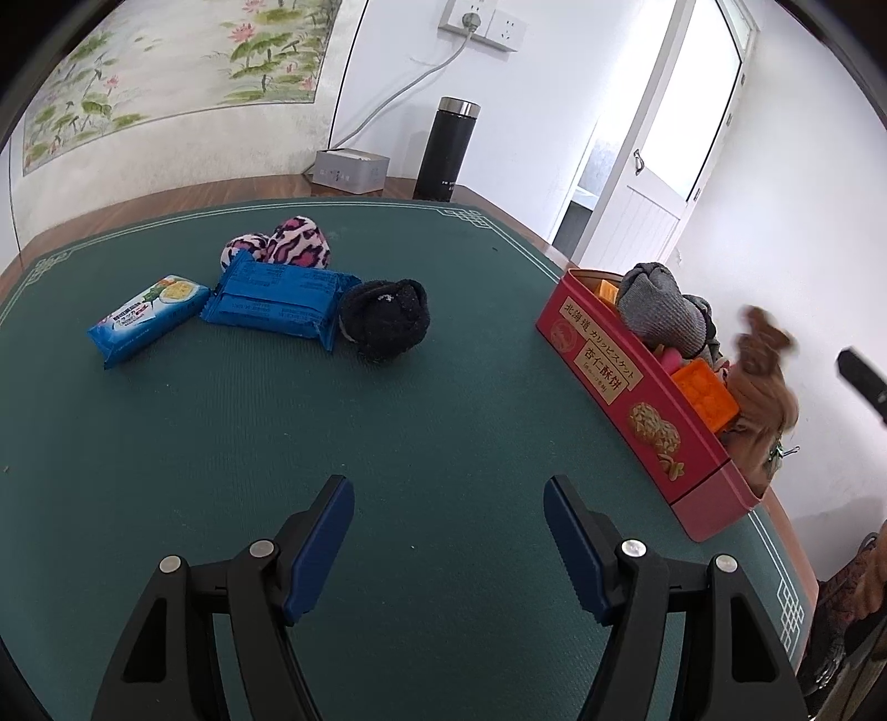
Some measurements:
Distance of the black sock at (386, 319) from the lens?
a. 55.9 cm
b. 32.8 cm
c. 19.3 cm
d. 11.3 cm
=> c
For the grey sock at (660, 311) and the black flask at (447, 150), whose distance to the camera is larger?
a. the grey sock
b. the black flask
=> b
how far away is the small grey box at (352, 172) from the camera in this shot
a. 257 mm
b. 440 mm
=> b
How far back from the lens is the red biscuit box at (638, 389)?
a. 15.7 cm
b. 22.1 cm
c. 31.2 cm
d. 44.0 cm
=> b
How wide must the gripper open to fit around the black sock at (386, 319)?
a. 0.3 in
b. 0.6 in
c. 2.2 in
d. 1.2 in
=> c
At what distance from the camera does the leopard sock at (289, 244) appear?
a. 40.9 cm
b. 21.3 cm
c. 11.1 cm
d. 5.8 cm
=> b
